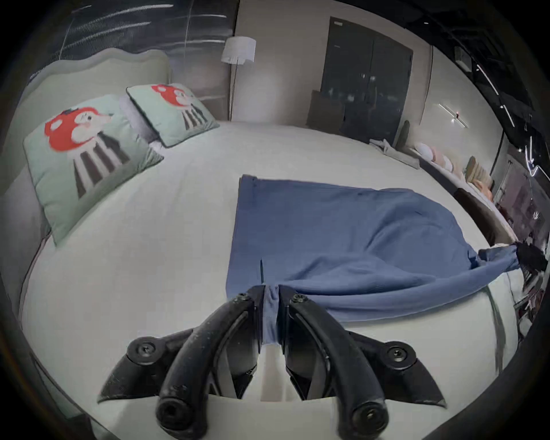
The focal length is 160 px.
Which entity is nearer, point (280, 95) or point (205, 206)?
point (205, 206)

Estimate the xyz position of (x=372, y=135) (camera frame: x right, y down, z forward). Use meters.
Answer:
(1.629, -1.418, 2.201)

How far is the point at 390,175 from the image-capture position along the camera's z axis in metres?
0.509

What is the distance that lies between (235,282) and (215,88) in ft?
7.647

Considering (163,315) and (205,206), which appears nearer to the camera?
(163,315)

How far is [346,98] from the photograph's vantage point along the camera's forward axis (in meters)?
1.882

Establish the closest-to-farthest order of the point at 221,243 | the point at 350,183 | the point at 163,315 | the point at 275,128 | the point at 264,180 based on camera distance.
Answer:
the point at 163,315
the point at 221,243
the point at 264,180
the point at 350,183
the point at 275,128

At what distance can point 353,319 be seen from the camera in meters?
0.138

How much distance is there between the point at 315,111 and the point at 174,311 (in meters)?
1.838

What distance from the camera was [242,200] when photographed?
0.276 m

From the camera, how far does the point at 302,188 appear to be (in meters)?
0.315

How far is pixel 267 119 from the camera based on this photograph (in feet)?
7.127

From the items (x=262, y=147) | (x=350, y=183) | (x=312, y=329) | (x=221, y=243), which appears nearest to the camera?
(x=312, y=329)

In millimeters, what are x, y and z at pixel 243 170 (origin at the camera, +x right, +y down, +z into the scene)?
(-79, -122, 385)

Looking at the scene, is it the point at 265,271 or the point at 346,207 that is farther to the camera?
the point at 346,207

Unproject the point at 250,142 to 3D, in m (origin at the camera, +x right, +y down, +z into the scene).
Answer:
(-0.096, -0.302, 0.585)

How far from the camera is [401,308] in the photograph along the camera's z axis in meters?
0.131

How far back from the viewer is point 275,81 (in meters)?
1.802

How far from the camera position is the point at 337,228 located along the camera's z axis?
0.778 ft

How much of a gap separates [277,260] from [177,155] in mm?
496

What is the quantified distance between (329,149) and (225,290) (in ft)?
2.115

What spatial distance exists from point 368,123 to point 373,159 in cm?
220.3

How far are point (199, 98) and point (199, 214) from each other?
1.861 meters
